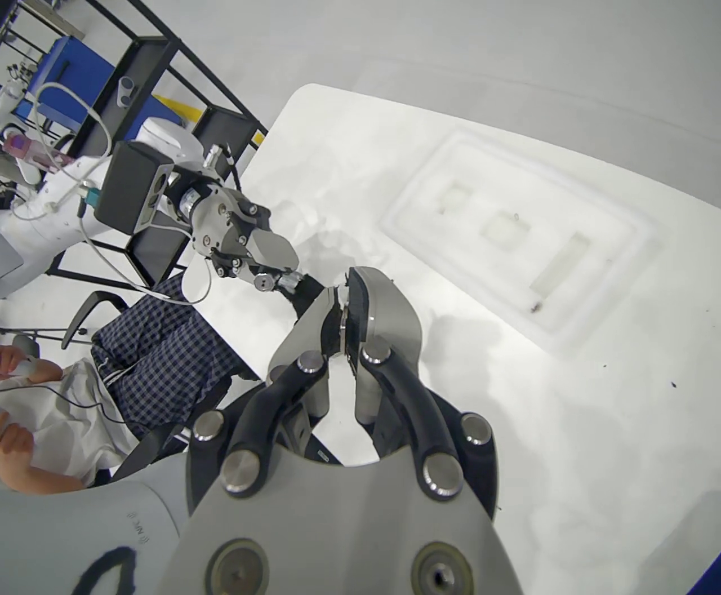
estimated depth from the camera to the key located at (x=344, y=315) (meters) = 0.121
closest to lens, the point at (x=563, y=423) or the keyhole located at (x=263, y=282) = keyhole located at (x=263, y=282)
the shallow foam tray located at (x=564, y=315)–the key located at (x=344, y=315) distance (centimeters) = 35.3
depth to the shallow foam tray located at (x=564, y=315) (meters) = 0.334
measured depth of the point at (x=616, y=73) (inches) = 34.3
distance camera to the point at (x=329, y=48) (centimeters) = 142.7
